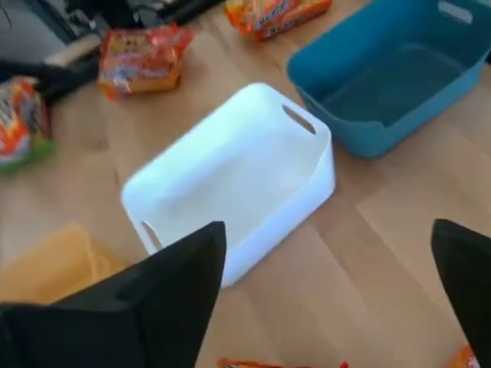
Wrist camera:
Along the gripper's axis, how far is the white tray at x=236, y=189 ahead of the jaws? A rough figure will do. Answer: ~11 in.
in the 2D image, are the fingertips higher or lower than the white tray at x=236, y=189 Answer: Lower.
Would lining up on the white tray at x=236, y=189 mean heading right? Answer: No.
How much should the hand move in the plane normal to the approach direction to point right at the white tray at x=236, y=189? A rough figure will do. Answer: Left 3 in, down 4 in.
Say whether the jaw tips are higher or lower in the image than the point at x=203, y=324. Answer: Higher.
